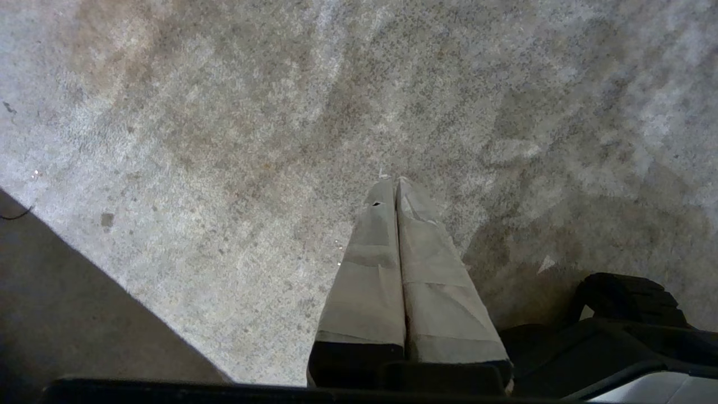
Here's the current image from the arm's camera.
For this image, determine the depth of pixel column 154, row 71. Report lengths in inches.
18.4
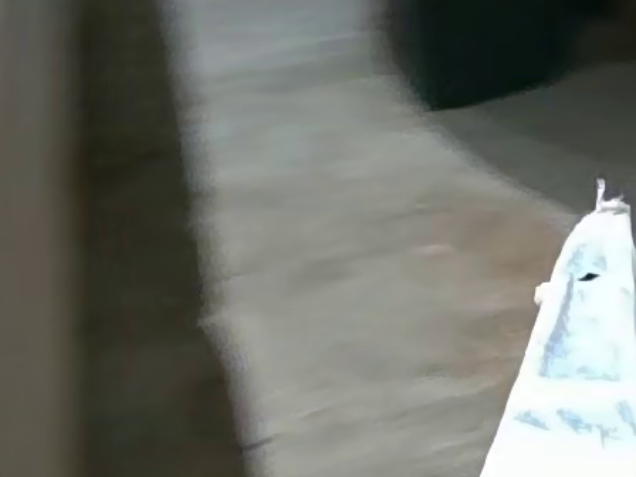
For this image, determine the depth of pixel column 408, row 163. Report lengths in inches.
46.0
